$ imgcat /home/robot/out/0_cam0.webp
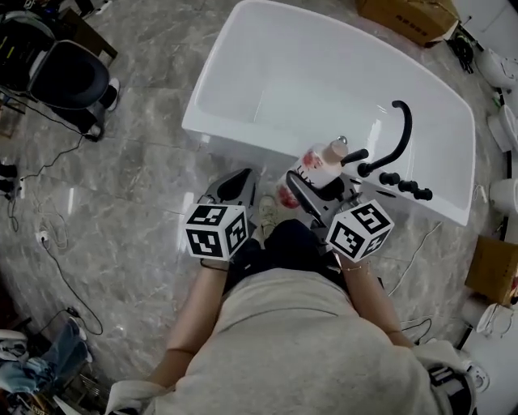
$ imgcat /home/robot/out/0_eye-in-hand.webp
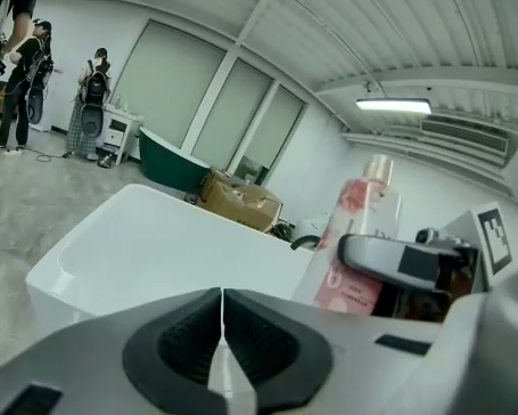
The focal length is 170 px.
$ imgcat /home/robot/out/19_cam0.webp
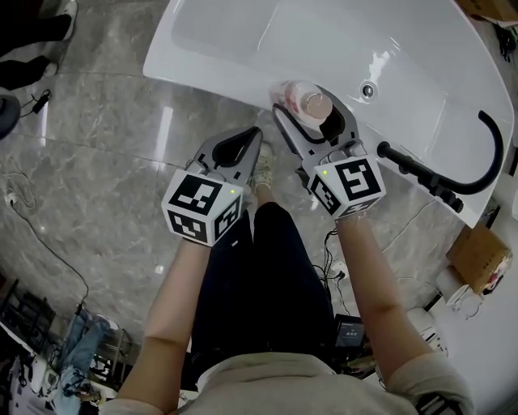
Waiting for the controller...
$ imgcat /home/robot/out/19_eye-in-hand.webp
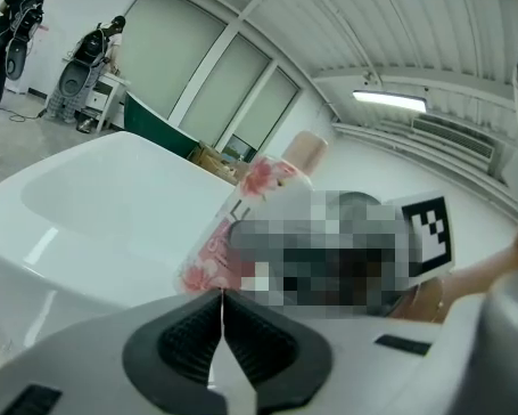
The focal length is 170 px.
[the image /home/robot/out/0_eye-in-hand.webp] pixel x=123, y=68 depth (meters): 2.00
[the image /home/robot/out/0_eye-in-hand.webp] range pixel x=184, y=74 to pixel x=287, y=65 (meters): 1.97
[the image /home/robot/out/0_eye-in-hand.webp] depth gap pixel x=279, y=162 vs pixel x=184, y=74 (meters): 1.22
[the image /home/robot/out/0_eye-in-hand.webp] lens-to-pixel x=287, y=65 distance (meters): 2.76
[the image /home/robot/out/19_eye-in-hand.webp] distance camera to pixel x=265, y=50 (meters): 2.64
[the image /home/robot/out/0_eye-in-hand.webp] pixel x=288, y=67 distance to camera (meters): 2.78
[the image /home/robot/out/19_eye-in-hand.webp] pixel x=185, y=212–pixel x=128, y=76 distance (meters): 3.09
